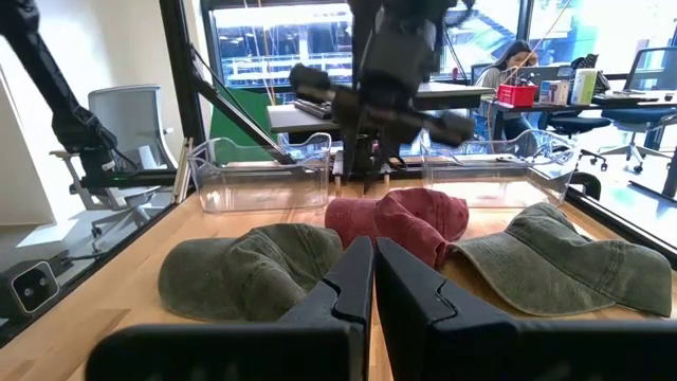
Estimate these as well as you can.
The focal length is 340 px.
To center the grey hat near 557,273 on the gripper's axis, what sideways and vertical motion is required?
The end effector points straight at the grey hat near 557,273 after shifting 21.5 cm right and 15.4 cm down.

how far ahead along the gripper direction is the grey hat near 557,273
The forward offset of the grey hat near 557,273 from the gripper's fingertips along the approach axis is 21.4 cm.

